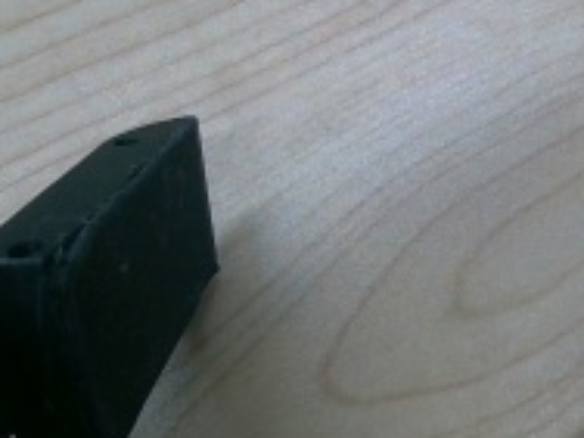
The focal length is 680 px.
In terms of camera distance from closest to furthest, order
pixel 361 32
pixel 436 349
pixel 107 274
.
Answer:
pixel 107 274 → pixel 436 349 → pixel 361 32

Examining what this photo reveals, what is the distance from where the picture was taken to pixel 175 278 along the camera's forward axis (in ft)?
0.284

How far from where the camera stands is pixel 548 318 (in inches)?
3.70

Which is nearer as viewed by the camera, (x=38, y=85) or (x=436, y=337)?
(x=436, y=337)

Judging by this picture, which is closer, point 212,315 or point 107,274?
point 107,274

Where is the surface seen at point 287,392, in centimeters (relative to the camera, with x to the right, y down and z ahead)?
(0.0, 2.4, 9.7)

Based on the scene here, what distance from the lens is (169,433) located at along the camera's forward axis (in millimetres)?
99

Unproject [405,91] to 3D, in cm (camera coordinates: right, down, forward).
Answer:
(1.9, -2.1, 11.1)

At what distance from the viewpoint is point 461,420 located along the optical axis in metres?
0.091

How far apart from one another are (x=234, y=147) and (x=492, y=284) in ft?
0.153

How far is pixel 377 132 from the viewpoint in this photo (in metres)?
0.110

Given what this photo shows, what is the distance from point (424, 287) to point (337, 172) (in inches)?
0.92

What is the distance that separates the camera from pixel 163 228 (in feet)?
0.273

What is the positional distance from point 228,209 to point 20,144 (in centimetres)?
3.6

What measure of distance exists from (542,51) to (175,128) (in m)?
0.063

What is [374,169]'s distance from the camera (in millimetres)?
107

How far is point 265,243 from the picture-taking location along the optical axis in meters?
0.106

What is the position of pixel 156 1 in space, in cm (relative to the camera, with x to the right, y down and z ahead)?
(-2.4, -3.9, 12.6)

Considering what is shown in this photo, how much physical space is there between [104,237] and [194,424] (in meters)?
0.038

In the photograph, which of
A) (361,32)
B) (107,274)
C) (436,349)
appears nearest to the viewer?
(107,274)

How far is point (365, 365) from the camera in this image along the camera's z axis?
3.81 inches

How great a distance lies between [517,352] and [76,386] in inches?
2.24

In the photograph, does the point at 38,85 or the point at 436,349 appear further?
the point at 38,85
